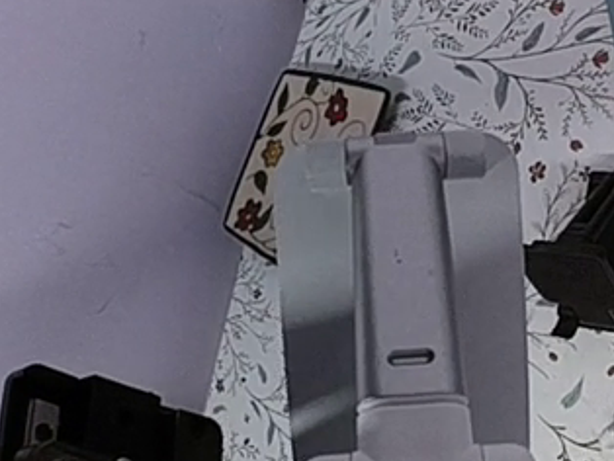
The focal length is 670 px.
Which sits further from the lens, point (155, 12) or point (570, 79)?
Point (155, 12)

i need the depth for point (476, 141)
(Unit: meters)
About 0.156 m

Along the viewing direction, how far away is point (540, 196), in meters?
About 0.500 m

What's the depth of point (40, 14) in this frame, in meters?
About 0.702 m

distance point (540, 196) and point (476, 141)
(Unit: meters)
About 0.372 m

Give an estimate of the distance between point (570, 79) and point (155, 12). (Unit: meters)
About 0.520 m

